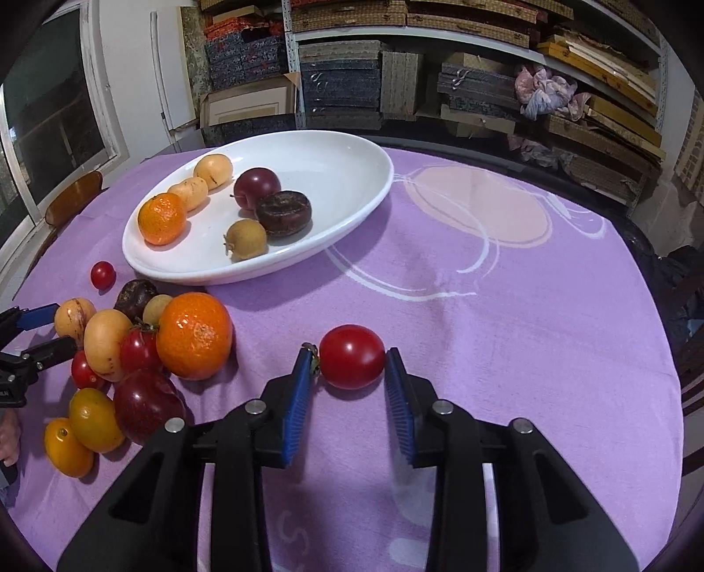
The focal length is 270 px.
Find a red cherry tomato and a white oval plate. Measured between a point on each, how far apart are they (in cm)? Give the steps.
Red cherry tomato: at (352, 357), depth ≈ 11.4 cm
White oval plate: at (334, 175), depth ≈ 25.8 cm
Difference across the image ≈ 14.6 cm
Depth difference = 25.8 - 11.4 = 14.4 cm
Straight-line distance = sqrt(difference across the image^2 + depth difference^2) = sqrt(14.6^2 + 14.4^2) = 20.5 cm
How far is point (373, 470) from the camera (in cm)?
10.0
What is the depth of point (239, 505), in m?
0.04
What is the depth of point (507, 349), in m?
0.13
